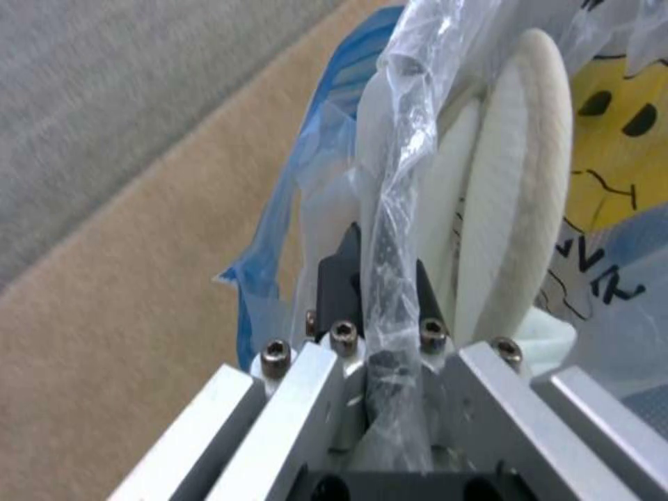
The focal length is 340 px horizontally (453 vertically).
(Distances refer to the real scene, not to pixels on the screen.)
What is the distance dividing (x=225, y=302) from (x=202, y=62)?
0.39 metres

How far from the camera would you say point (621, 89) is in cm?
18.3

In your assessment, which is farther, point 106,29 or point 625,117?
point 106,29

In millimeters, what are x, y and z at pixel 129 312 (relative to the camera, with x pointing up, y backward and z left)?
(-61, -452, 279)

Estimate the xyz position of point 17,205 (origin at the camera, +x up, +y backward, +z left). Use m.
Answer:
(0.052, -0.484, 0.466)

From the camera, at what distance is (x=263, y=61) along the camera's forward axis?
68.5 cm

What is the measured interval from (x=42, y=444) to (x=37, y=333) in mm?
107

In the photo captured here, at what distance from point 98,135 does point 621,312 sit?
2.292 ft

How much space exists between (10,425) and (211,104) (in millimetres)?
454

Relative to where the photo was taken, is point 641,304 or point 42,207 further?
point 42,207

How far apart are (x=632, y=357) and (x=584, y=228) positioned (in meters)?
0.07

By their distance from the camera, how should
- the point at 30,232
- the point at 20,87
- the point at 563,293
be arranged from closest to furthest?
the point at 563,293 → the point at 30,232 → the point at 20,87

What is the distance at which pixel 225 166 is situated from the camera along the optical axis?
22.33 inches

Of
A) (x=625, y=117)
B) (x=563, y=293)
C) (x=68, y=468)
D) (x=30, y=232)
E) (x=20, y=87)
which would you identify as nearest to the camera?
(x=625, y=117)

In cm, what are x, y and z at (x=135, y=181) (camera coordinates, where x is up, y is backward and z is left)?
(8.5, -53.2, 31.8)

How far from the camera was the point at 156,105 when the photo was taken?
1.965 feet

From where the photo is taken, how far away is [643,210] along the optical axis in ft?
0.66

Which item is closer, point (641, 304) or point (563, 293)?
point (641, 304)

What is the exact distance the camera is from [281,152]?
596 millimetres

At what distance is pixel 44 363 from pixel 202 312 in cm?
19.0

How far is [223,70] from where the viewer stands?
2.154 feet

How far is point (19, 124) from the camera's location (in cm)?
53.7

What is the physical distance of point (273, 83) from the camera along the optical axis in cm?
66.6
